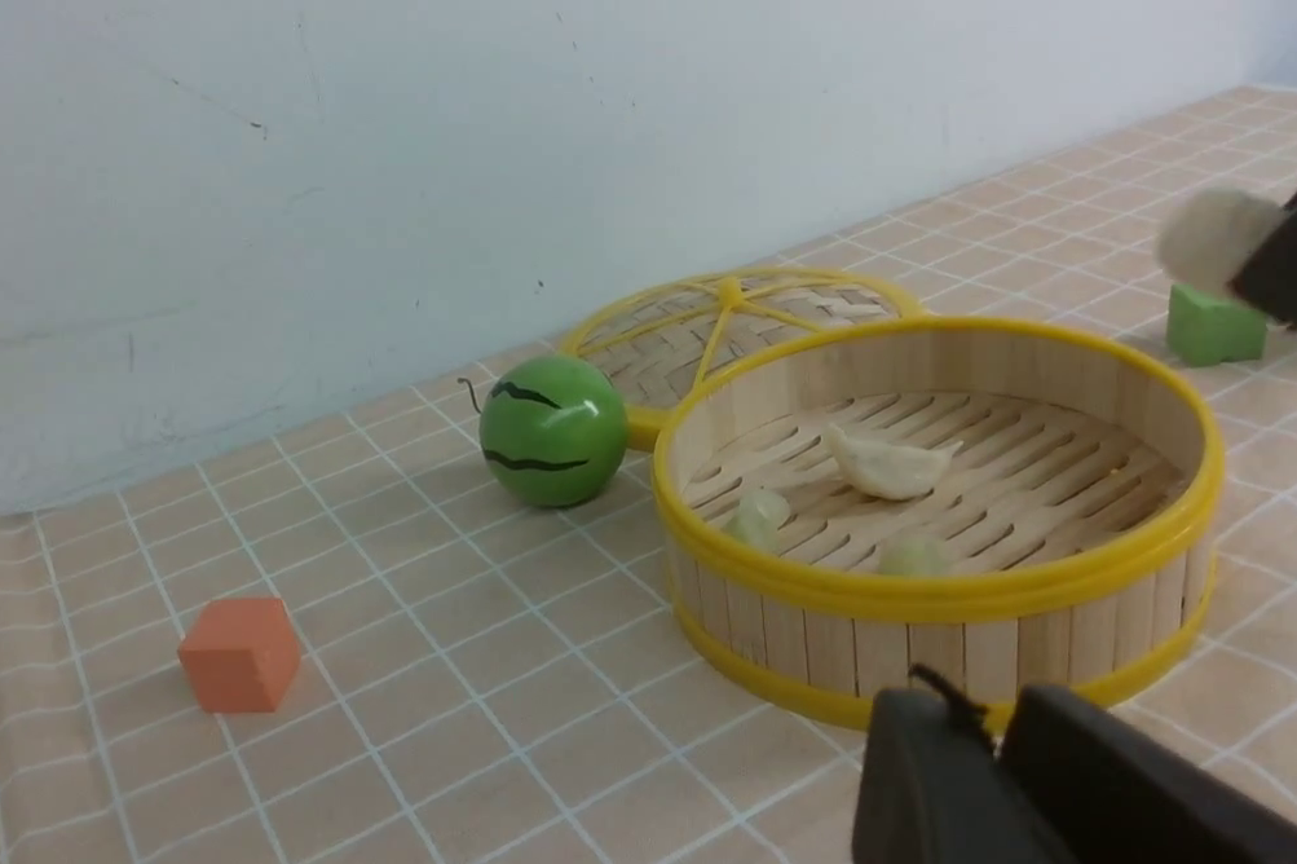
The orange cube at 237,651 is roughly 2.0 inches across.
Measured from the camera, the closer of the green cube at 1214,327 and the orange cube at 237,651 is the orange cube.
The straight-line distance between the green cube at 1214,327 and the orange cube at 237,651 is 20.0 inches.
